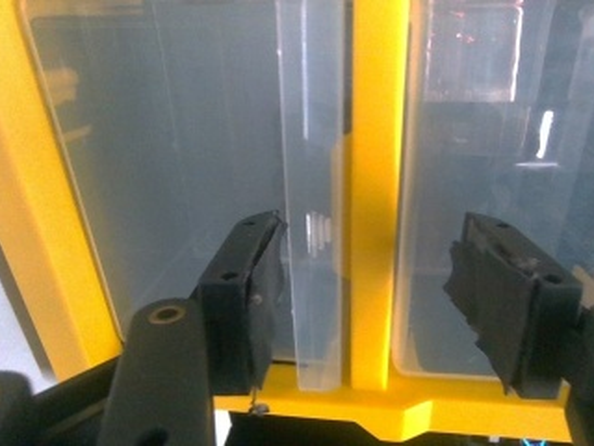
The camera is separated from the point at (23, 183) by 110 millimeters.
Along the camera's viewing axis, the point at (93, 294) is 135 millimeters out.
A string stretched from the point at (283, 394) to the point at (93, 294) would measure 69 millimeters.
Between the point at (110, 261) and the point at (531, 411), the one more in the foreground is the point at (531, 411).
Comparing the point at (283, 394) with the point at (297, 274), the nearer to the camera is the point at (297, 274).
From the viewpoint of this photo, the point at (99, 144) is 117 millimeters away.
The vector from the point at (297, 274) to the point at (23, 183) has a length of 75 millimeters.
